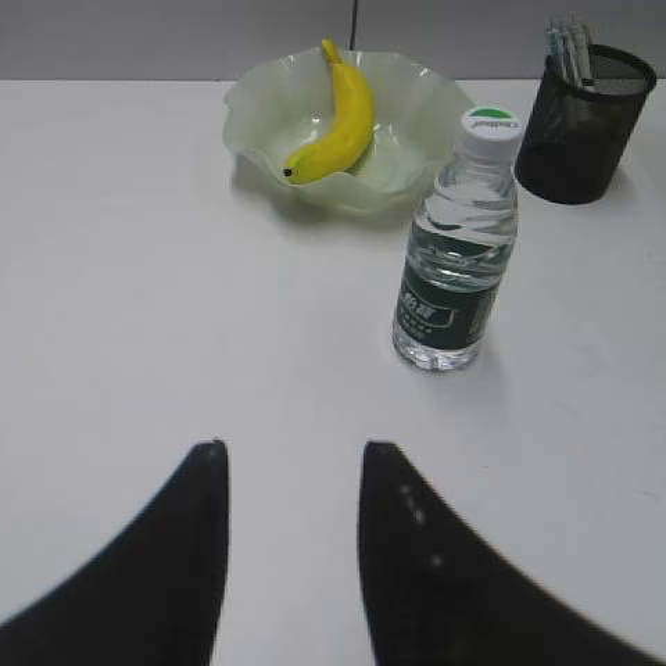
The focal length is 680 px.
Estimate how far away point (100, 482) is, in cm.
39.4
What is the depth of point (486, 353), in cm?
46.4
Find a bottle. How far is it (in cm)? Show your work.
Position in the image: (457, 265)
Edges: (411, 222), (511, 255)
Apparent span = sqrt((511 - 411)^2 + (255 - 222)^2) = 105 px
Actual span: about 5.8 cm
Distance from the camera = focal length * actual span / apparent span = 680 * 5.8 / 105 = 37.6 cm
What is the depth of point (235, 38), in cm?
67.9
